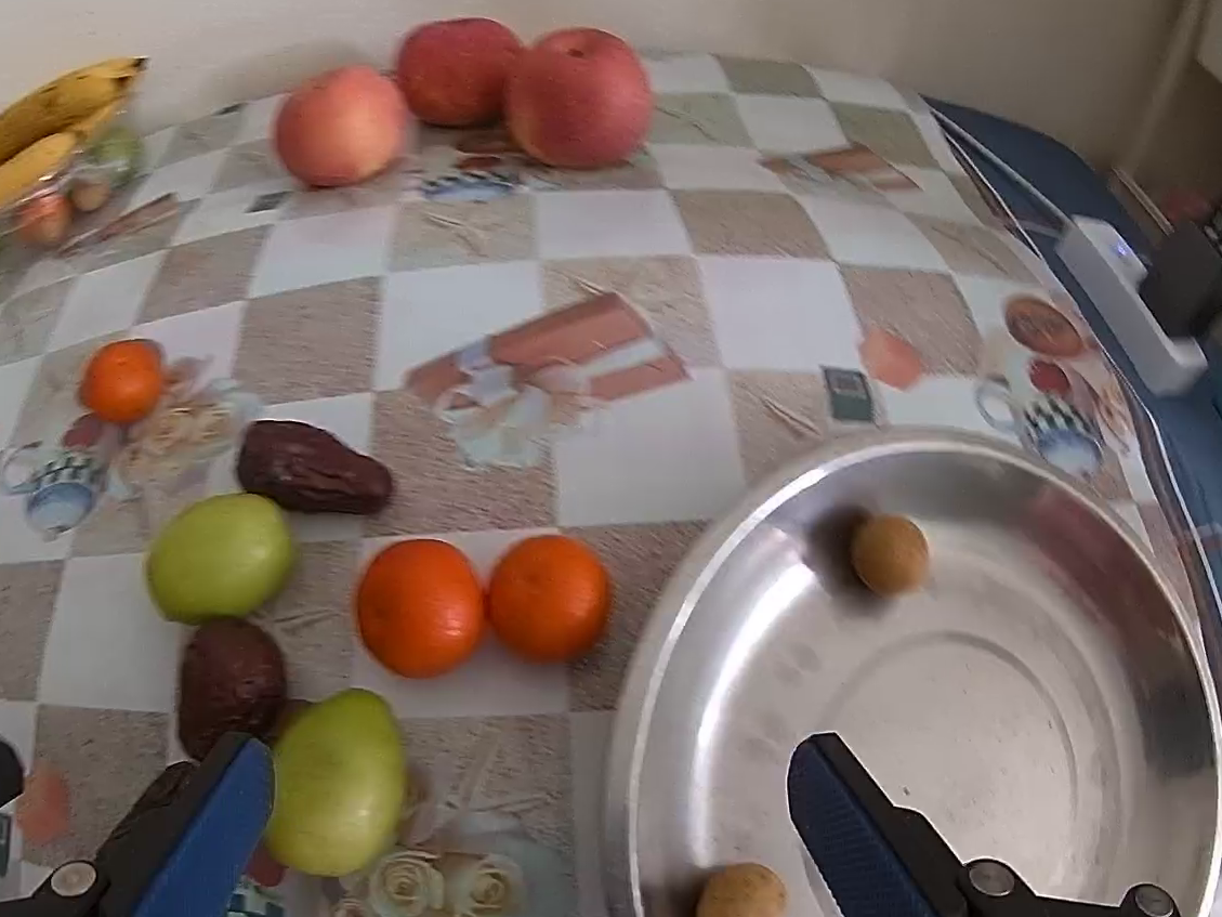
Can I get the width of the small orange @ (550, 590)? No need to be exact. -> The small orange @ (550, 590): about 3 centimetres.
How far off is the green apple @ (340, 761) from whoever took this picture? No need to be exact. -> I'd estimate 16 centimetres.
